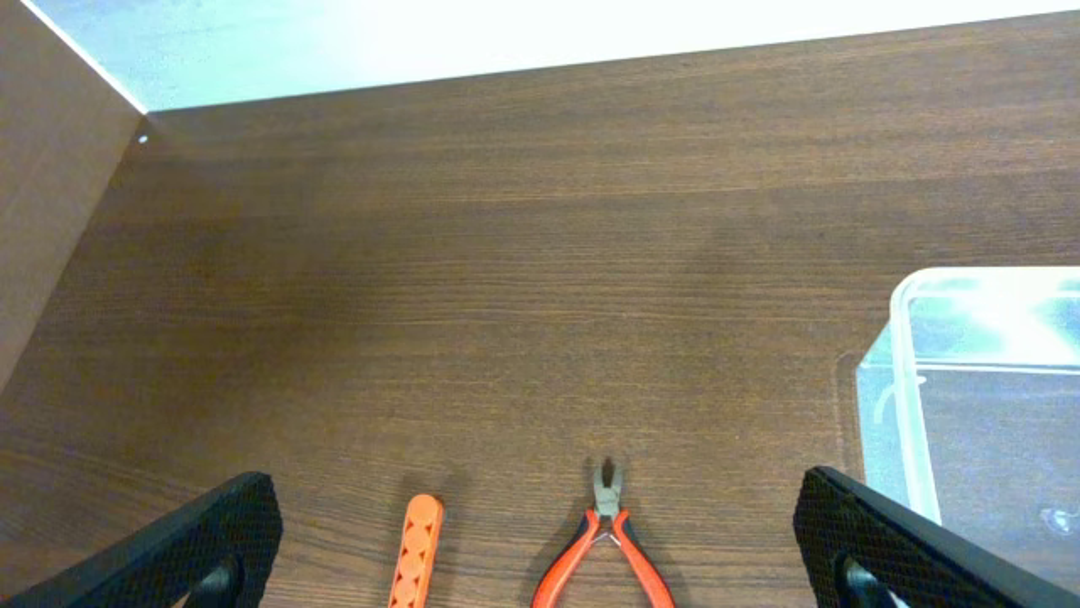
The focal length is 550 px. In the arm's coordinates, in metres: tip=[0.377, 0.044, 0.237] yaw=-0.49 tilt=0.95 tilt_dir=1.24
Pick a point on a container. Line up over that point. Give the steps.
Container: pixel (969, 369)
Spot straight below the gripper: (629, 560)
Gap right in the image ≈ 0.204 m
Gap up in the image ≈ 0.101 m
Image right, in the arm's axes = (cos(yaw), sin(yaw)) = (cos(-0.49), sin(-0.49)) = (0.882, -0.471)
Image up, in the arm's axes = (-sin(yaw), cos(yaw)) = (0.471, 0.882)
Move = gap right × image right + gap up × image up = 0.204 × (0.882, -0.471) + 0.101 × (0.471, 0.882) = (0.227, -0.007) m
New position = tip + move = (0.377, 0.044) + (0.227, -0.007) = (0.604, 0.037) m
Length of the move = √(0.227² + (-0.007)²) = 0.227 m
Lined up to begin with (within 0.02 m)? 0.227 ≥ 0.02, so no
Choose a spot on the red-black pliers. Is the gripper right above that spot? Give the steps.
Red-black pliers: pixel (604, 512)
Spot straight below the gripper: (629, 560)
Gap right in the image ≈ -0.012 m
Gap up in the image ≈ 0.025 m
Image right, in the arm's axes = (cos(yaw), sin(yaw)) = (cos(-0.49), sin(-0.49)) = (0.882, -0.471)
Image up, in the arm's axes = (-sin(yaw), cos(yaw)) = (0.471, 0.882)
Move = gap right × image right + gap up × image up = -0.012 × (0.882, -0.471) + 0.025 × (0.471, 0.882) = (0.001, 0.028) m
New position = tip + move = (0.377, 0.044) + (0.001, 0.028) = (0.378, 0.072) m
Length of the move = √(0.001² + 0.028²) = 0.028 m
Lined up (within 0.02 m)? 0.028 ≥ 0.02, so no
